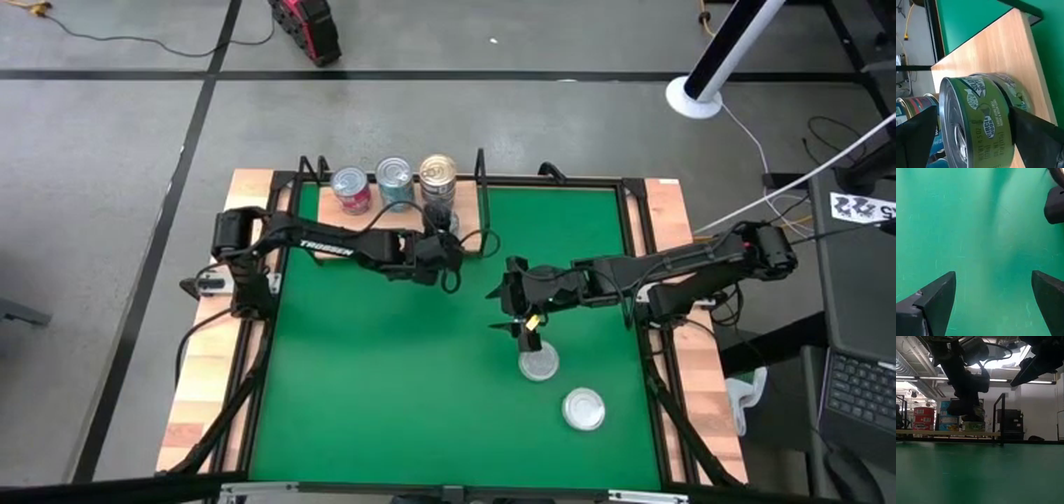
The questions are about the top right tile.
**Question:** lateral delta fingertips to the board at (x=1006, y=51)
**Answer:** Right: 3.7 cm

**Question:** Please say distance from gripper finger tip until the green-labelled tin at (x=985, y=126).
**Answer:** 1.5 cm

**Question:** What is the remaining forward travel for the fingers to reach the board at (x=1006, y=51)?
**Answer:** 6.4 cm

